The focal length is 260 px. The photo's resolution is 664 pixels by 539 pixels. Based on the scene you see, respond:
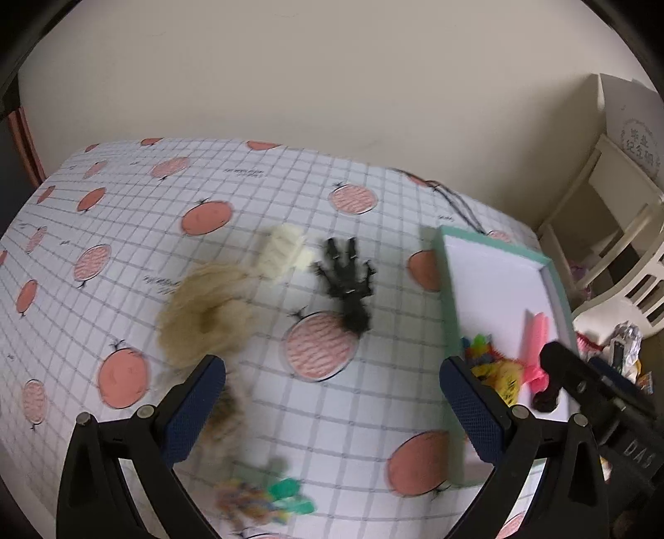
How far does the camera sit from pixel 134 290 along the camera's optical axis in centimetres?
22.1

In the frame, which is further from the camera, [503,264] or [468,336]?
[503,264]

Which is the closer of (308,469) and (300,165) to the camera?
(308,469)

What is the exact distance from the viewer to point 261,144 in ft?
1.311

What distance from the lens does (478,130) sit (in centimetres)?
35.1

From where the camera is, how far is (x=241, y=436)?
0.172 m

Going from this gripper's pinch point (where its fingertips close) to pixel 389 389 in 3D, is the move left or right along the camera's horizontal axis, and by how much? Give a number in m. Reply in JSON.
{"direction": "right", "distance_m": 0.052}

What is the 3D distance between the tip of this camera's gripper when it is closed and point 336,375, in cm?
9.2

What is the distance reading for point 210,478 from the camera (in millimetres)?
145

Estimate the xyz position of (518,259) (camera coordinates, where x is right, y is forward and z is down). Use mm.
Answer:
(288, 314, -40)

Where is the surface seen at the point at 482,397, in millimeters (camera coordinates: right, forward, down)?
(54, 72, 40)

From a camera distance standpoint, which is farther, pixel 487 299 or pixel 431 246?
pixel 431 246

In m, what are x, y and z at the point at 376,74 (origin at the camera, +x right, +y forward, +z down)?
(0.078, 0.322, -0.361)

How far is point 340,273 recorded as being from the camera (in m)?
0.248

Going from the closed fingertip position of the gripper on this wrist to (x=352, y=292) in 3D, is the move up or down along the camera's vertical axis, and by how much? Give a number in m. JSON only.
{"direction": "up", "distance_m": 0.028}

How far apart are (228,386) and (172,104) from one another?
0.620m

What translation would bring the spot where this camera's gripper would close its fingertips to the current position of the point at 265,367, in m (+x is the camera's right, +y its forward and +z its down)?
(-0.056, 0.077, 0.036)

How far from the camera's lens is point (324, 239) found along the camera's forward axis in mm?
294

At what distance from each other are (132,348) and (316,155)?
0.389 metres

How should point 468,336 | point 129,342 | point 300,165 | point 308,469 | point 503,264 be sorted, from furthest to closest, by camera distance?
point 300,165
point 503,264
point 468,336
point 129,342
point 308,469

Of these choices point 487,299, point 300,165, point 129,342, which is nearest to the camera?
point 129,342

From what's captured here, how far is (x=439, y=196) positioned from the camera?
1.255 ft

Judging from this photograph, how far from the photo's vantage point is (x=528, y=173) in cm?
37.7

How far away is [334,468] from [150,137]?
779 mm

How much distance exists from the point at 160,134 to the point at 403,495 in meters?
0.810

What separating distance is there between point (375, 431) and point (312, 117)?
0.505 m

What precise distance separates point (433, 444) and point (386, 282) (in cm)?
17.4
